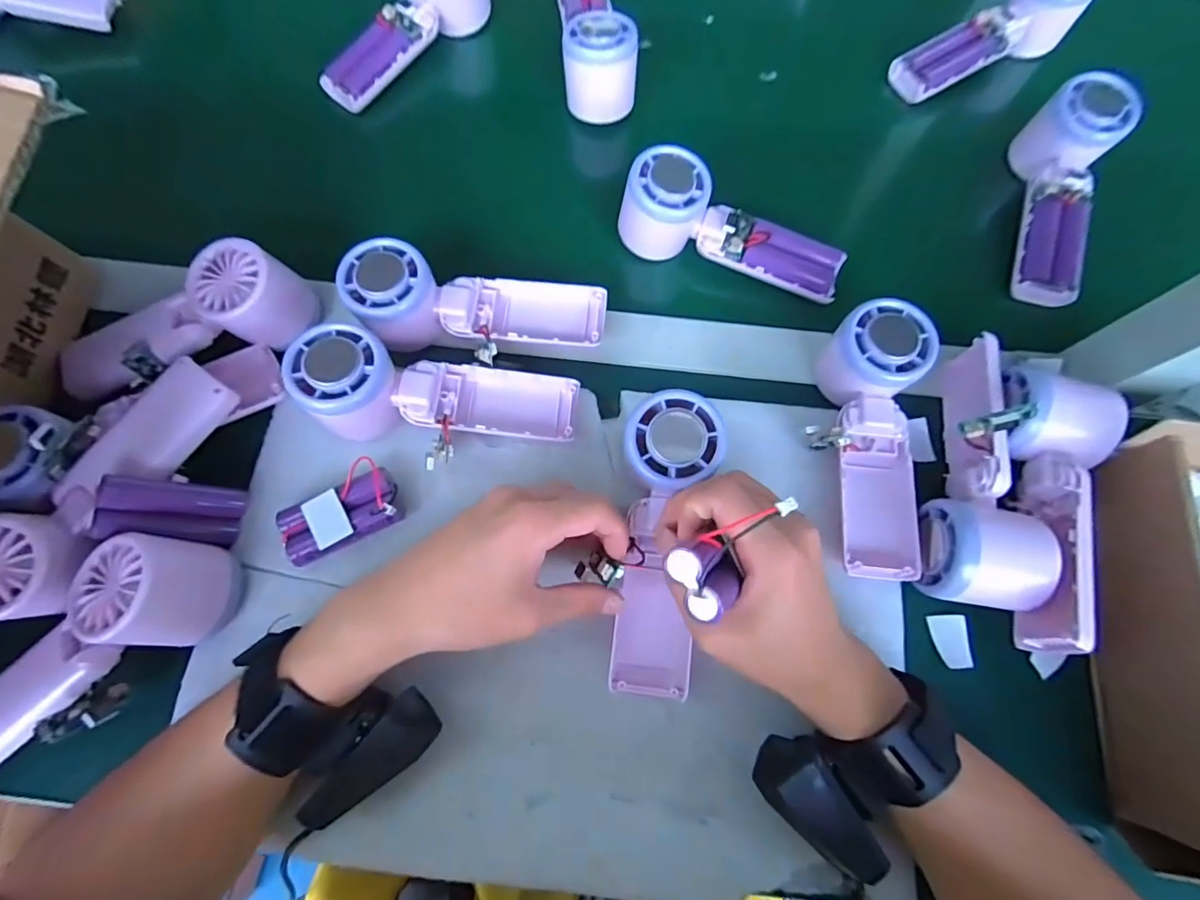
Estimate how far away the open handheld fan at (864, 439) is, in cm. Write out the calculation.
Opposite edges: (880, 299), (857, 577)
True size ≈ 16.9 cm
Size in pixels = sqrt((880 - 857)^2 + (577 - 299)^2) = 279 px
Focal length ≈ 530 px
Distance = focal length * true size / size in pixels = 530 * 16.9 / 279 = 32.1 cm
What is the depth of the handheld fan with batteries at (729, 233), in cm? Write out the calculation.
Opposite edges: (622, 198), (846, 256)
True size ≈ 16.7 cm
Size in pixels = sqrt((846 - 622)^2 + (256 - 198)^2) = 231 px
Distance = focal length * true size / size in pixels = 530 * 16.7 / 231 = 38.3 cm
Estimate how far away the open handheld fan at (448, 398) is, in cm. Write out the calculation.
Opposite edges: (281, 365), (572, 436)
True size ≈ 18.5 cm
Size in pixels = sqrt((572 - 281)^2 + (436 - 365)^2) = 300 px
Distance = focal length * true size / size in pixels = 530 * 18.5 / 300 = 32.7 cm
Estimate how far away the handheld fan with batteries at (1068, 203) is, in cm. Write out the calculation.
Opposite edges: (1098, 70), (1017, 301)
True size ≈ 18.3 cm
Size in pixels = sqrt((1098 - 1017)^2 + (301 - 70)^2) = 245 px
Distance = focal length * true size / size in pixels = 530 * 18.3 / 245 = 39.6 cm
